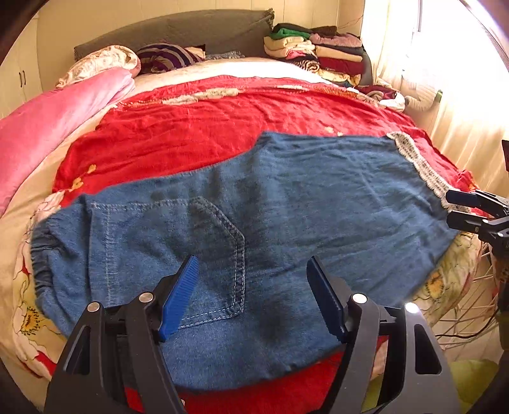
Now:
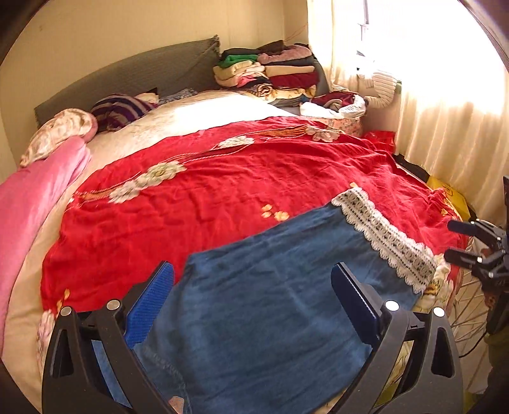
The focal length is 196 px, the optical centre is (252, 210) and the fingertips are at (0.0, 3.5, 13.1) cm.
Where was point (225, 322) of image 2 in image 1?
[305, 183]
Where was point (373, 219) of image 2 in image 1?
[419, 158]
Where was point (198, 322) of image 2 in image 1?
[275, 177]
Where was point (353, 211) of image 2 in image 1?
[403, 148]
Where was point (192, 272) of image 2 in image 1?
[267, 142]
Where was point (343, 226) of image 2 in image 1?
[397, 154]
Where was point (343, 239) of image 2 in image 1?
[398, 161]
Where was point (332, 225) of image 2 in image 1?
[388, 150]
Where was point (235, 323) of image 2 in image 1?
[316, 186]
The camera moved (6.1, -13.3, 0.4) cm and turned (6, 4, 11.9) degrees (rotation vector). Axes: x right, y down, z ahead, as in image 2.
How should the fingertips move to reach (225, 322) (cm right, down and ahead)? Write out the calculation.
Same point in image 1: (305, 183)
Lens distortion: too large to triangulate
Depth ~ 18.2 cm
Right of the camera ~ -2.9 cm
Down from the camera ~ 11.9 cm
Offset = (right, down, depth) - fingertips = (-2.9, 11.9, 18.2) - (0.0, 3.5, 13.1) = (-2.9, 8.4, 5.1) cm
Between the fingers? no
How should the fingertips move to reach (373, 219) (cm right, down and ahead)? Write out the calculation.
Same point in image 1: (419, 158)
Lens distortion: too large to triangulate
Depth ~ 26.3 cm
Right of the camera ~ 18.7 cm
Down from the camera ~ 1.4 cm
Offset = (right, down, depth) - fingertips = (18.7, 1.4, 26.3) - (0.0, 3.5, 13.1) = (18.7, -2.1, 13.2) cm
Between the fingers? no
